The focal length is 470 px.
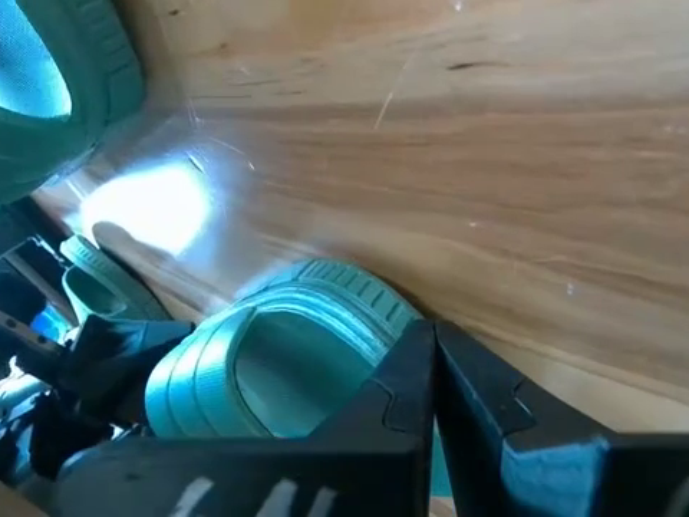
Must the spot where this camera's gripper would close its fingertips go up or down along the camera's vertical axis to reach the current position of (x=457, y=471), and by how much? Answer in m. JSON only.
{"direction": "down", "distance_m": 0.019}

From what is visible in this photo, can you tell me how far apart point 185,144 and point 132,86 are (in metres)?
0.024

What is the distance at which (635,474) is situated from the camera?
0.033m

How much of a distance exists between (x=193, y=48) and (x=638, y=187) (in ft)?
0.350

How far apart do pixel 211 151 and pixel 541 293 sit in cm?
11.1

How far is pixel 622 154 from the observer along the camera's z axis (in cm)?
6.1

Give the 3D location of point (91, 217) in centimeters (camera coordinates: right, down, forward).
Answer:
(-19.9, -3.2, 38.8)

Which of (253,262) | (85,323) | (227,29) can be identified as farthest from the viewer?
(85,323)

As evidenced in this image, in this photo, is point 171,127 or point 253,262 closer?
point 171,127

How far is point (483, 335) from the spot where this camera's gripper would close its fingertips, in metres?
0.016

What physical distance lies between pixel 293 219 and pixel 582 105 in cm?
9.7

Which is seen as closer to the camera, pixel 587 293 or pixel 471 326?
pixel 587 293

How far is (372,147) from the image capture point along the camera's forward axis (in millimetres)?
97

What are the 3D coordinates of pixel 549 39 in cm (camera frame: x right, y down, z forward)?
(2.7, -2.9, 5.8)

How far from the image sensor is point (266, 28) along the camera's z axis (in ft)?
0.314

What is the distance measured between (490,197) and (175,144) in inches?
4.86

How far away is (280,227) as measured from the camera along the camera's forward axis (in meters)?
0.156

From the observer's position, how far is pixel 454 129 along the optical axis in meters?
0.079

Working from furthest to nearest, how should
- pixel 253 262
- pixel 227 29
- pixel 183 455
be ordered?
pixel 253 262 → pixel 227 29 → pixel 183 455

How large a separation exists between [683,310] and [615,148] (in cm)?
3.1

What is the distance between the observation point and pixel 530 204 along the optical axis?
7.8cm

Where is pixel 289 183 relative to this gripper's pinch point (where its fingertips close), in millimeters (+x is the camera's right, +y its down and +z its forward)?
(-37, -40, 25)

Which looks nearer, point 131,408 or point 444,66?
point 444,66

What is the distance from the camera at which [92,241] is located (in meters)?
0.458

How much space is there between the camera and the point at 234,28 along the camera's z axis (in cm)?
10.3

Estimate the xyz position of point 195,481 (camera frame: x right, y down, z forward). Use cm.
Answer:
(-1.1, 1.7, 3.7)

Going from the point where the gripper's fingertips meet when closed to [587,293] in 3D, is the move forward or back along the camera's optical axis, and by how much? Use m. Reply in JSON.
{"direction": "back", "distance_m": 0.025}
